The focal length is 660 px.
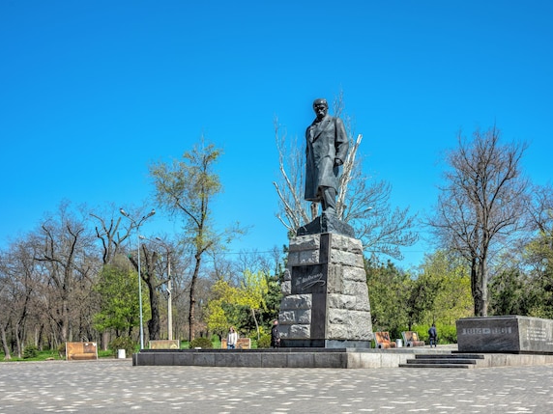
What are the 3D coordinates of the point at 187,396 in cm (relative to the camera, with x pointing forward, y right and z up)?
(837, -114, -241)

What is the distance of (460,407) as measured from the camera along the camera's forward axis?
6700mm

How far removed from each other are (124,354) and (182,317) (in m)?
42.3

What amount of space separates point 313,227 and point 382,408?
30.5ft

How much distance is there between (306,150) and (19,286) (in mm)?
42383

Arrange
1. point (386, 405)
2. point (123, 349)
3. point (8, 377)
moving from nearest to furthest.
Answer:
point (386, 405), point (8, 377), point (123, 349)

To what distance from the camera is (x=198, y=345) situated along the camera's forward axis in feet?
105

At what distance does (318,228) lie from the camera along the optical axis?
15.8 meters

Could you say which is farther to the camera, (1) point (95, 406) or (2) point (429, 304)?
(2) point (429, 304)

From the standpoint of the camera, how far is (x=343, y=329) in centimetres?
1478

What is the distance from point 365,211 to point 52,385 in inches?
1023

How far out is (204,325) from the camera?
6711 cm

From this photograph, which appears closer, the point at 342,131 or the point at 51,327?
the point at 342,131

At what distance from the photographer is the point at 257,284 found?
52.1m

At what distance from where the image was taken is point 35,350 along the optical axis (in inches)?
1672

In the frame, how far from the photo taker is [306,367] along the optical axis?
44.4 ft

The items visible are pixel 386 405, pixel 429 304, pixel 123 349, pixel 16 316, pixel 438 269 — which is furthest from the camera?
pixel 438 269

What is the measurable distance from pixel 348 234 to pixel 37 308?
3617 centimetres

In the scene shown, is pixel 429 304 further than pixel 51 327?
No

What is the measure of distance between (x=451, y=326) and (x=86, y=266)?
27724 mm

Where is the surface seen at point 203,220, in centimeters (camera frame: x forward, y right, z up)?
(3865, -429, -79)

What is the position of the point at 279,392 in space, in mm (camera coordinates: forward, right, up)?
(8609, 45, -2430)

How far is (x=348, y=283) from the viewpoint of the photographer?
50.0ft
